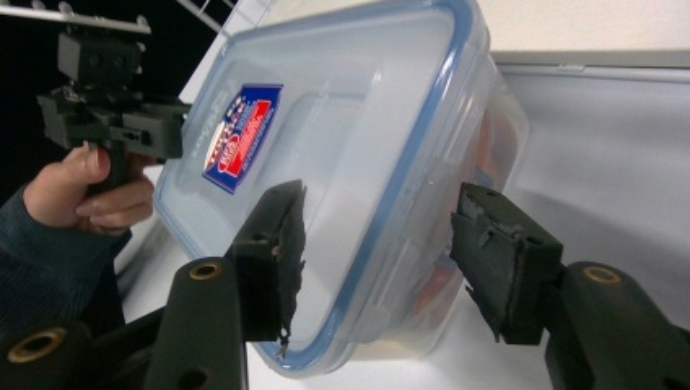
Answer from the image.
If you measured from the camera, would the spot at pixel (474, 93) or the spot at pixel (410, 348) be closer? The spot at pixel (474, 93).
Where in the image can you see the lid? (350, 122)
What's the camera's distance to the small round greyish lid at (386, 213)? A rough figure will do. No small round greyish lid in this image.
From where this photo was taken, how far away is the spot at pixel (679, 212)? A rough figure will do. Around 107 millimetres.
